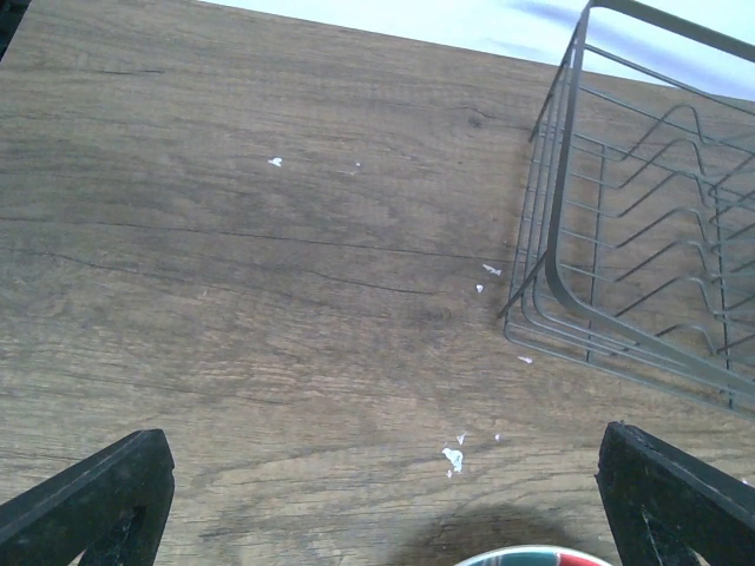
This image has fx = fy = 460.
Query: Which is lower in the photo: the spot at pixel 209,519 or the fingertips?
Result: The spot at pixel 209,519 is lower in the photo.
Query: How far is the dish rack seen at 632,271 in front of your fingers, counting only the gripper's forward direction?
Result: 27.0 centimetres ahead.
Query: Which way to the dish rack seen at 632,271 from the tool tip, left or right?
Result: Right for the dish rack seen at 632,271.
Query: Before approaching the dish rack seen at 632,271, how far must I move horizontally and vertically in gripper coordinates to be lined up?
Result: Go 20.2 centimetres right and 7.3 centimetres down.
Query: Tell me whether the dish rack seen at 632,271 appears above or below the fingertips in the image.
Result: In the image, the dish rack seen at 632,271 is above the fingertips.
